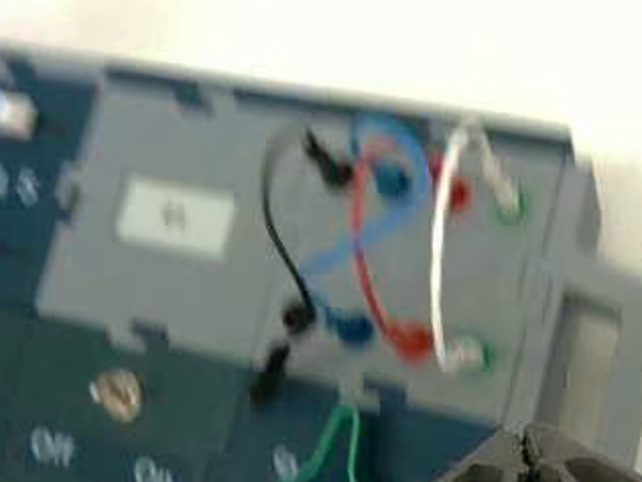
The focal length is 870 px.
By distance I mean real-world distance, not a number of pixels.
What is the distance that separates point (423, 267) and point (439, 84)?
0.478ft

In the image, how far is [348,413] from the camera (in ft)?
0.961

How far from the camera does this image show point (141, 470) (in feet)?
1.086

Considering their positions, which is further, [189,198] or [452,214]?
[189,198]

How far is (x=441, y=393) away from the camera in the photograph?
29.9cm

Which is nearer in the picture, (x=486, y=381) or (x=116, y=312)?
(x=486, y=381)

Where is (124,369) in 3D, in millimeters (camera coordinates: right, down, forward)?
(-72, 50, 344)

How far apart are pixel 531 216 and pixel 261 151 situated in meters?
0.111

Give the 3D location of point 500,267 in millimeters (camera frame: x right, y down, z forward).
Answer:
(65, 9, 304)

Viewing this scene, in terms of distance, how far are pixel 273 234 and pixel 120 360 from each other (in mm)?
78

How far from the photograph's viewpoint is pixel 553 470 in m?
0.111

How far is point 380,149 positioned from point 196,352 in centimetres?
10.3

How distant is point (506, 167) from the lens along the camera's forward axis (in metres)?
0.312

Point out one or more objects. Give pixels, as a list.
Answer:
- black wire (289, 263)

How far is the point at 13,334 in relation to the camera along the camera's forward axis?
0.361 m

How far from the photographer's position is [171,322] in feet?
1.127

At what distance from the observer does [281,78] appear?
0.462 m
